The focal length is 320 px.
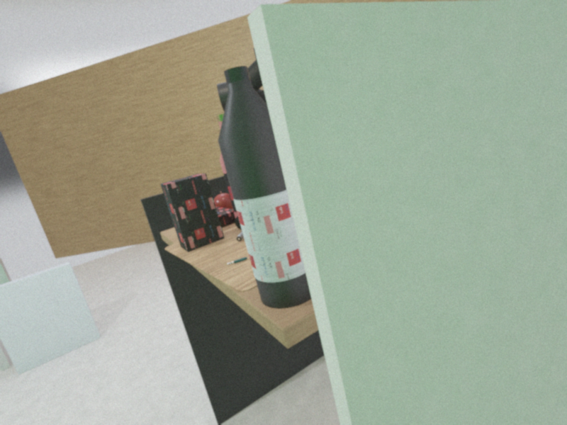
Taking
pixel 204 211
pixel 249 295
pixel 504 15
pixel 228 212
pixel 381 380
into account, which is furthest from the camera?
pixel 228 212

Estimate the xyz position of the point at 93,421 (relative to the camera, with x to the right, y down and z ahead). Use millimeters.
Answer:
(-929, 1019, 1580)

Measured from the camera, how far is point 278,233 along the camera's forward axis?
408 mm

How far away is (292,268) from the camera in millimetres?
422

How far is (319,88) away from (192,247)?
61.7cm

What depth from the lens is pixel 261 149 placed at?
0.384m

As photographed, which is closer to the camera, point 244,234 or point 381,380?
point 381,380

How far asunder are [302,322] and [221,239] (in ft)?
1.484

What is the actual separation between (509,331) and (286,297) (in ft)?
0.982

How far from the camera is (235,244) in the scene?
0.752 meters

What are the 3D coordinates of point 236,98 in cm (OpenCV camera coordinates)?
(-5.7, -13.8, 39.1)

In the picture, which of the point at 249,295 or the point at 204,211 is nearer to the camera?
the point at 249,295

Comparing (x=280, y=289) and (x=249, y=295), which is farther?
(x=249, y=295)

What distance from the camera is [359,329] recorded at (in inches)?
11.12

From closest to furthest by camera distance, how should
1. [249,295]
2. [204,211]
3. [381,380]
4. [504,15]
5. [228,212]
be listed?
[381,380]
[504,15]
[249,295]
[204,211]
[228,212]

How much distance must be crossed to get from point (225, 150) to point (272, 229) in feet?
0.373

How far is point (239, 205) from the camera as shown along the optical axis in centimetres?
41.7

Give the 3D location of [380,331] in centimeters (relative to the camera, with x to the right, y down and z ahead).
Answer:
(8.9, 10.9, 29.7)

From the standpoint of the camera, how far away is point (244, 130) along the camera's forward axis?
1.243 ft

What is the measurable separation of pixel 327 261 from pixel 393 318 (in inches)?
4.05

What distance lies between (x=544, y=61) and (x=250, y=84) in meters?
0.370

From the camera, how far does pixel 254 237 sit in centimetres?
41.7

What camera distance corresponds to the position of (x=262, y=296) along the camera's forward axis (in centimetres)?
45.1
